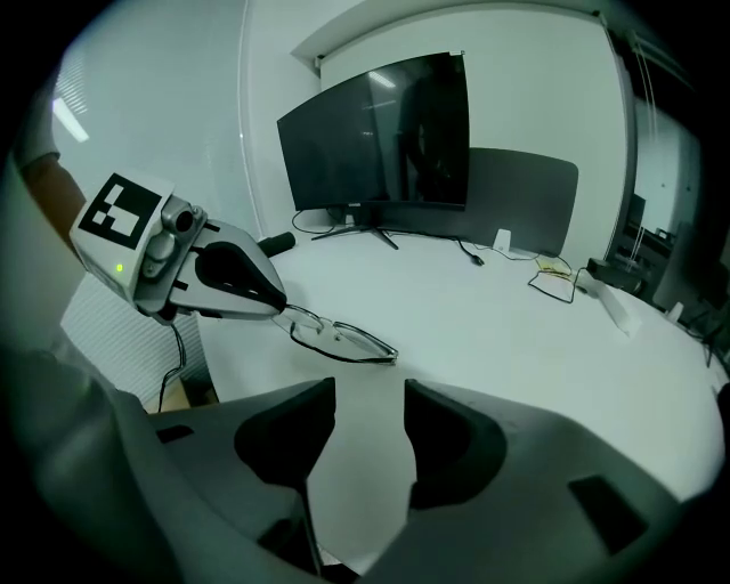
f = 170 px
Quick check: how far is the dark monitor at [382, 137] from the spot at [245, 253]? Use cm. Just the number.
43.0

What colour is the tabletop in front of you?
White

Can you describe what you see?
Another gripper with a black-and-white square marker holds a pair of glasses over a desk, with a dark monitor on a stand and some cables behind.

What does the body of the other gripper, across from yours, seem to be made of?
It seems to be made mostly of plastic.

